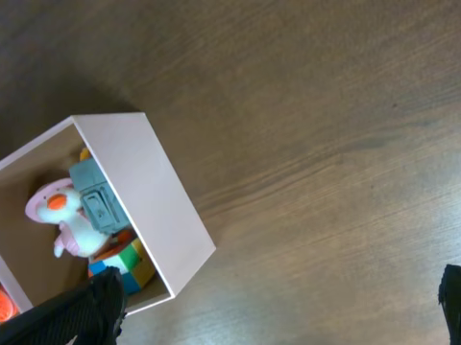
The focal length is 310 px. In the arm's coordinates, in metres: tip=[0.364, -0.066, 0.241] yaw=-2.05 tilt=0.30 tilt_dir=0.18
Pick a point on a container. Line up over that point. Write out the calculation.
Container: pixel (153, 207)
Spot straight below the gripper: (320, 161)
Error right in the image ≈ -0.160 m
Error up in the image ≈ -0.041 m
Image right, in the arm's axes = (cos(yaw), sin(yaw)) = (cos(-2.05), sin(-2.05)) = (-0.461, -0.887)
Image up, in the arm's axes = (-sin(yaw), cos(yaw)) = (0.887, -0.461)
Move = error right × image right + error up × image up = -0.160 × (-0.461, -0.887) + (-0.041) × (0.887, -0.461) = (0.037, 0.161) m
Goal = tip + move = (0.364, -0.066) + (0.037, 0.161) = (0.401, 0.095) m
Length of the move = √(0.037² + 0.161²) = 0.165 m
Lined up already (within 0.02 m)? 0.165 ≥ 0.02, so no
